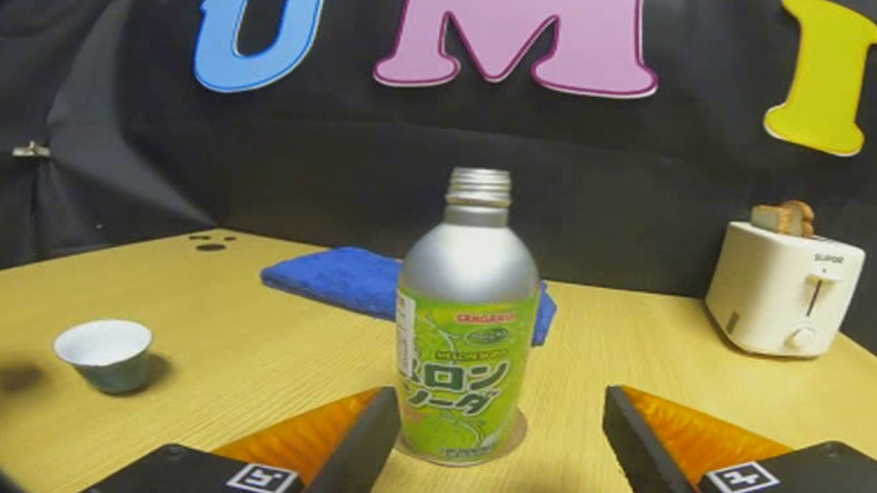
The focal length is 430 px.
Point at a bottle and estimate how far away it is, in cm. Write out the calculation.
Pixel: (468, 338)
Edges: (395, 307), (535, 326)
Size in the image = √((535 − 395)² + (326 − 307)²) = 141 px
True size ≈ 6.4 cm
Depth = focal length × true size ÷ size in the image = 430 × 6.4 ÷ 141 = 19.5 cm
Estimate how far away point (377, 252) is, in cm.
66.1
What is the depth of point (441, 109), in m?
0.540
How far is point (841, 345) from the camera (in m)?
0.404
